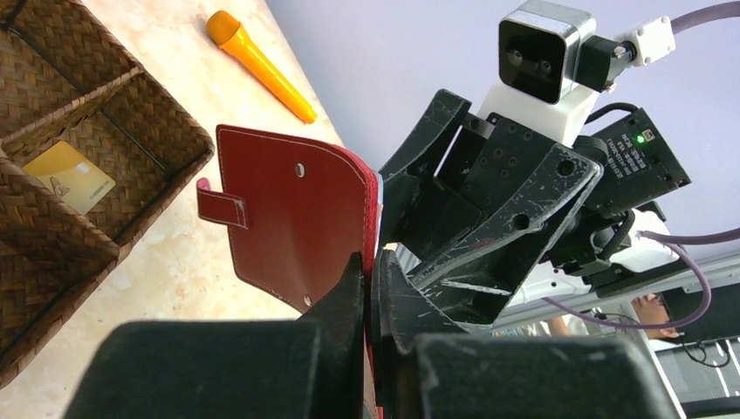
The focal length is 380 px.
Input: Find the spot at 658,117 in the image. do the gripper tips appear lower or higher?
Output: lower
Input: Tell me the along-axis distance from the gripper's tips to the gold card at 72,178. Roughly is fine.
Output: 0.15 m
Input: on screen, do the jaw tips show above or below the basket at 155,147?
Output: below
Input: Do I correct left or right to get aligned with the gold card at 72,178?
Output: left
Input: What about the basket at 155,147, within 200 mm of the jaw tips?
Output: no
